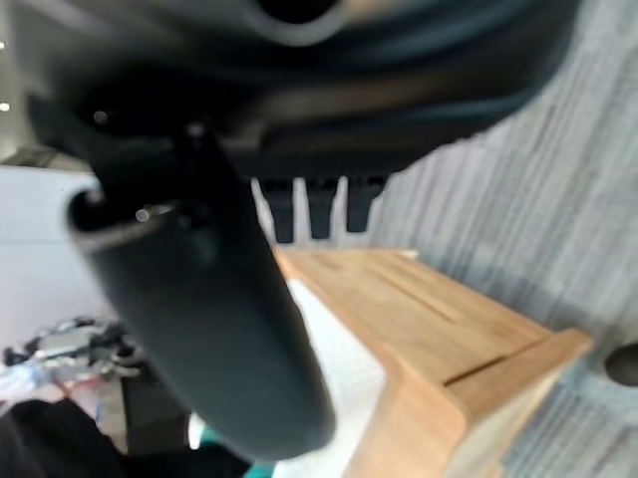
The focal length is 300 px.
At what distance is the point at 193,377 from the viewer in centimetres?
6.1

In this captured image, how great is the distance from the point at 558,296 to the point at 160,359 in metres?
0.667

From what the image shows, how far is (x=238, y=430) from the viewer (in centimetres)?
7.3

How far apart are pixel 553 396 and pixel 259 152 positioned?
724mm

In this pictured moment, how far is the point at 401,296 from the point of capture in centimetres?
48.7

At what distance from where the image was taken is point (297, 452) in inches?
3.30

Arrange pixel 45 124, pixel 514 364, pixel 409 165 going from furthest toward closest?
pixel 514 364, pixel 409 165, pixel 45 124

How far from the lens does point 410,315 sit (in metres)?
0.430

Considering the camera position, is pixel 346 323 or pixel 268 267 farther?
pixel 346 323

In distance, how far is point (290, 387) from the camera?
7.0 cm

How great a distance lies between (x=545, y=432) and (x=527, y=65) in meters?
0.751

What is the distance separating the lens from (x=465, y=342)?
0.390 m

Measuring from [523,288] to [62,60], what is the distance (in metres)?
0.703

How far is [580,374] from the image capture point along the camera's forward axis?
1.690 feet

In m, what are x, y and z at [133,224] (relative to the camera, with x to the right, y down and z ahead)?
(-0.029, -0.004, 0.048)

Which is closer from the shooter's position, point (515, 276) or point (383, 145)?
point (383, 145)

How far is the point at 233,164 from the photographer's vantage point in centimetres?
6.3

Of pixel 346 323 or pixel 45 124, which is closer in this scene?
pixel 45 124

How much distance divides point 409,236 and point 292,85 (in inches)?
31.83

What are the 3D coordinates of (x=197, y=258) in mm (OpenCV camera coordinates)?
(-20, 2, 51)

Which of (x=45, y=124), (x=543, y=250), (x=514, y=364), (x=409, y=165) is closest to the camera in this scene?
(x=45, y=124)

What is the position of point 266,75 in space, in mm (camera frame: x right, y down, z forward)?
(-8, -26, 45)

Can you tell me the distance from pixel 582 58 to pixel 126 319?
719 mm
